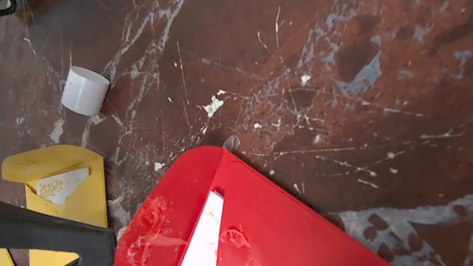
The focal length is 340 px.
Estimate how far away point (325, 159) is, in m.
0.143
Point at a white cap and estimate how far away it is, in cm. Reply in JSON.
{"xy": [85, 90], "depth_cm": 21.6}
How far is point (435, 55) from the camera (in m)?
0.122
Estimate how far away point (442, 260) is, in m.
0.118
